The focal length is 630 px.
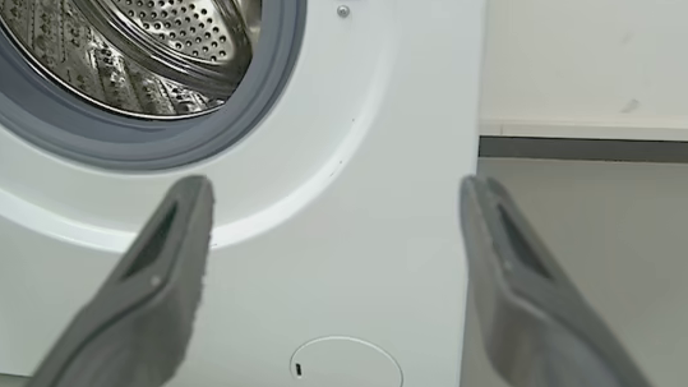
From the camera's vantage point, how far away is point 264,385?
2.226 ft

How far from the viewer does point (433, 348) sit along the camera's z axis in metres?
0.61

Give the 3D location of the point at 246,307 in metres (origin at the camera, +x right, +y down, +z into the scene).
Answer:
(-0.095, 0.109, 0.613)

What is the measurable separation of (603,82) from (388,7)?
0.73 meters

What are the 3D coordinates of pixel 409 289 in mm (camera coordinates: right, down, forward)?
(57, 85, 571)

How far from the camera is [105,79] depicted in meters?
0.79

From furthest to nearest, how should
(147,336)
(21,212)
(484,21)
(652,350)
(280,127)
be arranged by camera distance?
(652,350) → (21,212) → (280,127) → (484,21) → (147,336)

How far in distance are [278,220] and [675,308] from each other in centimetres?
57.7

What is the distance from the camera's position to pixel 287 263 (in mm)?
574

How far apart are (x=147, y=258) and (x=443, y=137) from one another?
1.318ft

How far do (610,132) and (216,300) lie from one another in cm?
77.6

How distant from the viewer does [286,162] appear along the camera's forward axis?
532mm

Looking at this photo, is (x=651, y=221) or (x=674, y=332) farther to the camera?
(x=651, y=221)

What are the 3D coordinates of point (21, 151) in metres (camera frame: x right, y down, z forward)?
(-0.300, -0.039, 0.570)

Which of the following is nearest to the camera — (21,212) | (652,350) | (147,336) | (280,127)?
(147,336)

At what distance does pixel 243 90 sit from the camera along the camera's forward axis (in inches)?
19.64

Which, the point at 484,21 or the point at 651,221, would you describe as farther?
the point at 651,221

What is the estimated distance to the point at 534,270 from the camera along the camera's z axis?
9.5 centimetres

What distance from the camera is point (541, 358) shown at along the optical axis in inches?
3.26

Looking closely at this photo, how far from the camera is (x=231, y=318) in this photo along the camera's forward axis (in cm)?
62.7

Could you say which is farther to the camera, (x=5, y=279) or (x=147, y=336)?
(x=5, y=279)

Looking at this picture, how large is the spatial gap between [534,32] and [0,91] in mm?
794

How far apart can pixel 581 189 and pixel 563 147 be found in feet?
0.31
